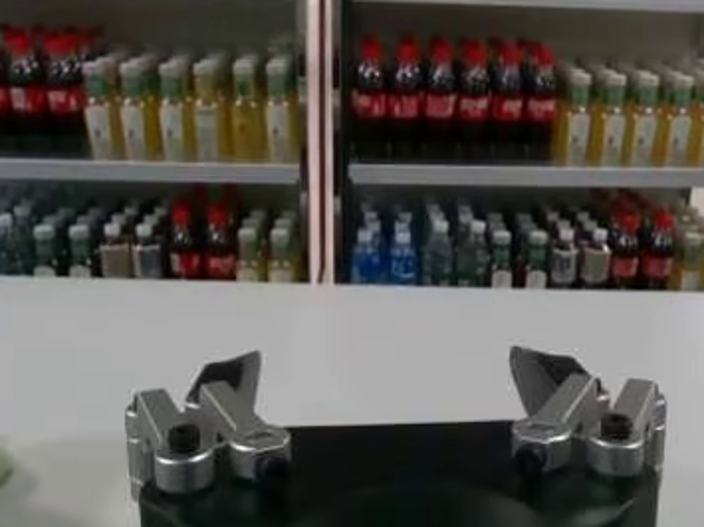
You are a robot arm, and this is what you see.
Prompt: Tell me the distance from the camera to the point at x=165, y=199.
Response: It's about 1.63 m away.

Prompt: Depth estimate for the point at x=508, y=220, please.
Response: Depth: 1.55 m.

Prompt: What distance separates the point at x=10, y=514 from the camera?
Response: Depth: 0.32 m.

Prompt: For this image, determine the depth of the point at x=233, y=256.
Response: 1.45 m or so.

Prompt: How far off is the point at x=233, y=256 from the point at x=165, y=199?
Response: Estimated: 0.30 m.

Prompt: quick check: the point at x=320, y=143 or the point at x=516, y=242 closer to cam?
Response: the point at x=320, y=143

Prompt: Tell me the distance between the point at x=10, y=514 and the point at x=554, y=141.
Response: ~1.26 m

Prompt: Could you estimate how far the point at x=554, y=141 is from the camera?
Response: Approximately 1.37 m.

